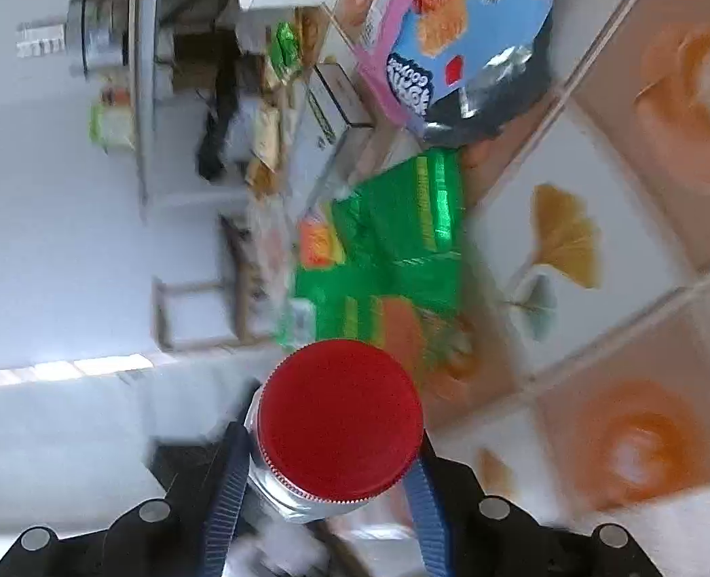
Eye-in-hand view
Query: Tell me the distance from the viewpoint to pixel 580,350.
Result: 0.160 m
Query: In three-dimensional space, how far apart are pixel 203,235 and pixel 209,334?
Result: 0.501 m
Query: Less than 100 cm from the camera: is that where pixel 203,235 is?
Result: No
